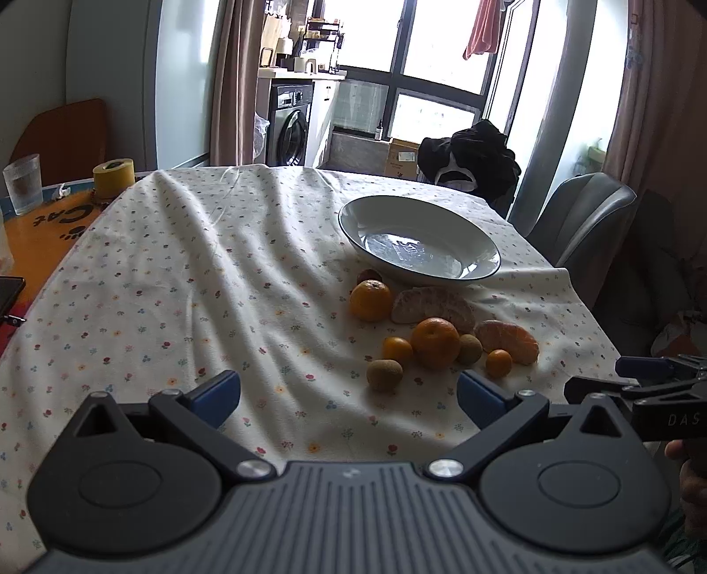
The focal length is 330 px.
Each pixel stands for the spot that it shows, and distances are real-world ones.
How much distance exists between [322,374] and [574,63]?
1519 millimetres

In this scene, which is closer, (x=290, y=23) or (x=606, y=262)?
(x=606, y=262)

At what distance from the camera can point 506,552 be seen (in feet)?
0.115

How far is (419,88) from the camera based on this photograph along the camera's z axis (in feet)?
7.940

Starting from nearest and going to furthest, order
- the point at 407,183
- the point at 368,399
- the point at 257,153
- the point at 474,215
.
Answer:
the point at 368,399 < the point at 474,215 < the point at 407,183 < the point at 257,153

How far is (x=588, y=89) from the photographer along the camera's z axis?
2.925 ft

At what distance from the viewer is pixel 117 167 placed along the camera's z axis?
432 mm

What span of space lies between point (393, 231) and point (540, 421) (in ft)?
1.256

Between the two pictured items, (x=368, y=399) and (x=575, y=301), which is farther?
(x=575, y=301)

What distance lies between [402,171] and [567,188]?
1586mm

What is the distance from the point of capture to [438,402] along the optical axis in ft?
0.806

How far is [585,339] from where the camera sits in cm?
33.7

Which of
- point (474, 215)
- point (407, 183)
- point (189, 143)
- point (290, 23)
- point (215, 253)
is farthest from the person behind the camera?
point (290, 23)

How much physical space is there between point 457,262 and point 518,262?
0.439 feet

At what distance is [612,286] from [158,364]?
1.569 meters

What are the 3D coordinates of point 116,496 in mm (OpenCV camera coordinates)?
(-44, 38, 41)

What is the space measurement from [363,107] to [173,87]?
2.271 m

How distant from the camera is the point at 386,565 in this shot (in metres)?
0.036

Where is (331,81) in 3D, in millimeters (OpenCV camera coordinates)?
(-143, -1722, 2261)

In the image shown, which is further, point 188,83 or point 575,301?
point 188,83

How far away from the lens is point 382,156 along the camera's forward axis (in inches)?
106.65

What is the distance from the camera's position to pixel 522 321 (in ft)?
1.133

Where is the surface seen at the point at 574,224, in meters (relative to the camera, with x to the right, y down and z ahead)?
(0.875, -0.269, 1.035)
